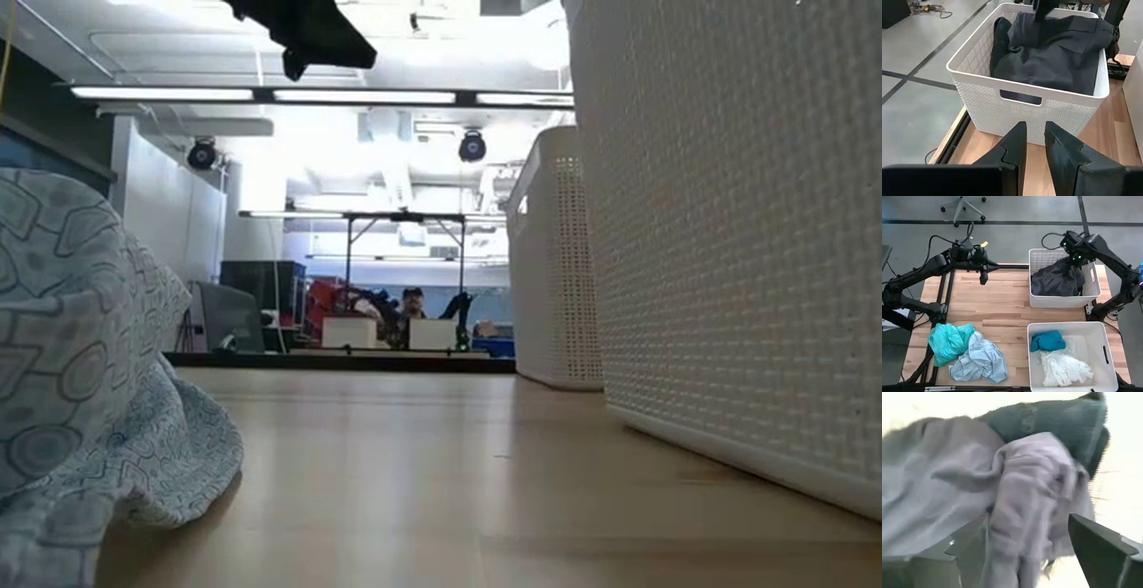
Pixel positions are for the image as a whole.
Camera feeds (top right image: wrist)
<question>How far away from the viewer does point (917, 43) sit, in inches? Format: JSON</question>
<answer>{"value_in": 101}</answer>
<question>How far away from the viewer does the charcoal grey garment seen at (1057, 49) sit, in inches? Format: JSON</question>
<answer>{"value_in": 18}</answer>
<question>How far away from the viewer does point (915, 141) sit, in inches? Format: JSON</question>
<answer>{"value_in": 59}</answer>
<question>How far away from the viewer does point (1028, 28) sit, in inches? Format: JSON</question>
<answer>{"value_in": 19}</answer>
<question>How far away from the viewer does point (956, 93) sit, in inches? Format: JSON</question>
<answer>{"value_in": 73}</answer>
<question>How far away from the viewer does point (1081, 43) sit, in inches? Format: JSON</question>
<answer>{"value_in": 17}</answer>
